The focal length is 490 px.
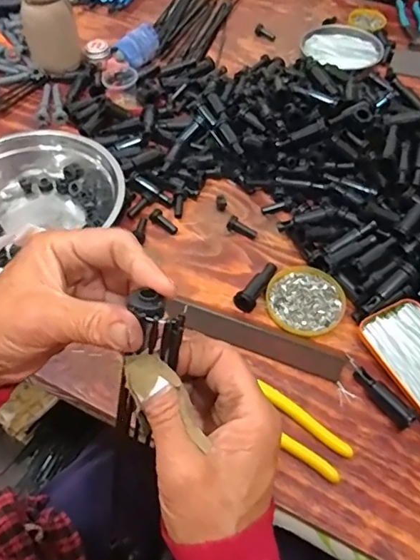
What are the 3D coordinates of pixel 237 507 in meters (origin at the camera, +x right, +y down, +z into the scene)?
(0.013, 0.108, 0.241)

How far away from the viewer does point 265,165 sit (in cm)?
63.7

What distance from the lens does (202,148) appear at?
676 millimetres

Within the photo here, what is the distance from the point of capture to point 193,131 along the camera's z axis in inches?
26.73

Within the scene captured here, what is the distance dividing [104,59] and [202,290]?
0.463 metres

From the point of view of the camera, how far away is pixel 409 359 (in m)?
0.511

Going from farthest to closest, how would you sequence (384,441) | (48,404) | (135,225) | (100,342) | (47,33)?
(48,404) → (47,33) → (135,225) → (384,441) → (100,342)

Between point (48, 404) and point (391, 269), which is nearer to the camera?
point (391, 269)

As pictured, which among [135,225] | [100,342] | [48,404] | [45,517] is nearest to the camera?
[100,342]

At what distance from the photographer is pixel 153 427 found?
0.255m

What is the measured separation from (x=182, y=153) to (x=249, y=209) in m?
0.123

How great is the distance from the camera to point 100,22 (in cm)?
90.9

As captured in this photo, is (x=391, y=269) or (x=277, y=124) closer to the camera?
(x=391, y=269)

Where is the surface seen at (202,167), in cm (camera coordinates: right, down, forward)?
(-1.1, -15.0, 65.1)

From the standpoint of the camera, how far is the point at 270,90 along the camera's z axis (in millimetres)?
720

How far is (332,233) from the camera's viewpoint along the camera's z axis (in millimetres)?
582

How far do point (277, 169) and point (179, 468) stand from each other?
18.47 inches

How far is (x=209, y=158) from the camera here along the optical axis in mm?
663

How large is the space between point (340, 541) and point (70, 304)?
32.4cm

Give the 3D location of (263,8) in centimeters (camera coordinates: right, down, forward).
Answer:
(10.3, -52.1, 93.7)

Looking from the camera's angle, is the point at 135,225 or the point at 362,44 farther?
the point at 362,44

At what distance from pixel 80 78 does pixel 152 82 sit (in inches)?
4.72

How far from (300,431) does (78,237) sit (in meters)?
0.298
